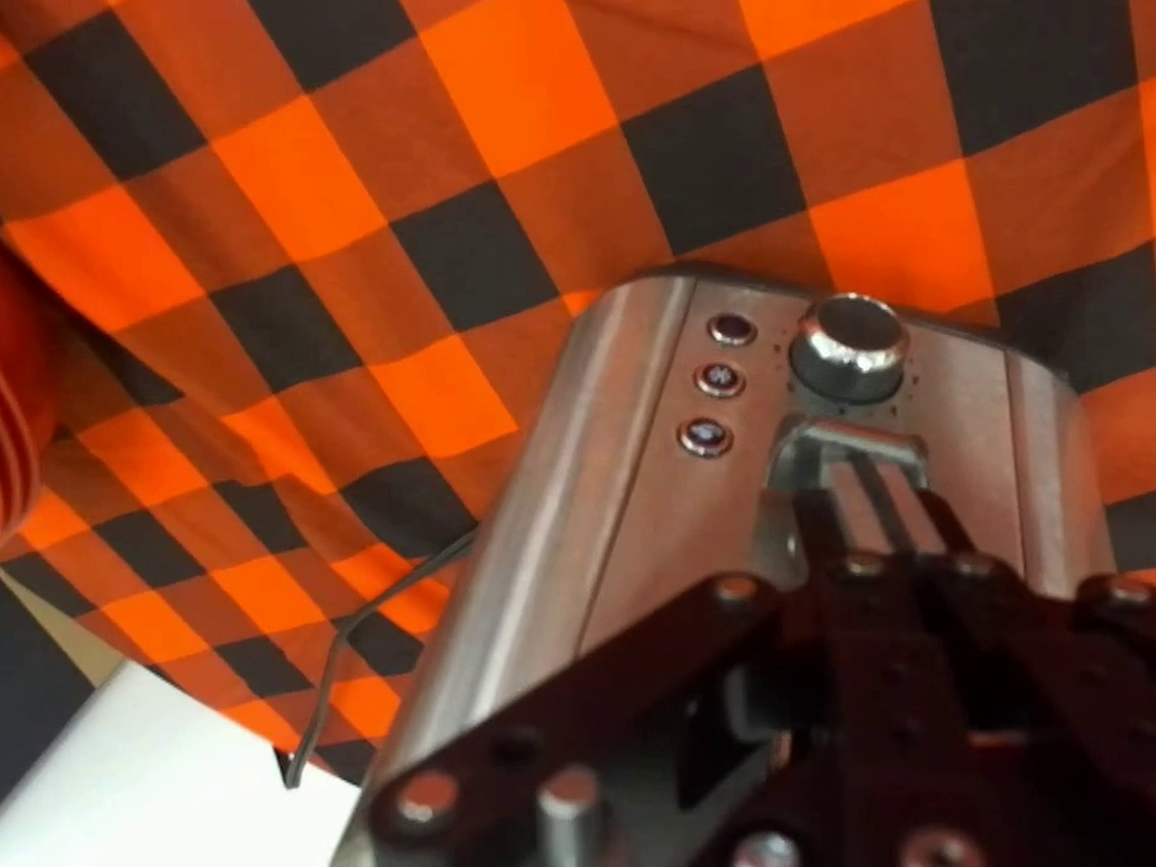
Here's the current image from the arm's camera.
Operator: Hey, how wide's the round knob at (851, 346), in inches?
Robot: 1.0 inches
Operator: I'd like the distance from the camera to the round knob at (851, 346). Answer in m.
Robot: 0.207 metres
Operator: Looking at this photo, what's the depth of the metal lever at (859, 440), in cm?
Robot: 18.5 centimetres
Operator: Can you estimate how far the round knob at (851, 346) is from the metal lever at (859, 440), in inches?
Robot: 1.2 inches
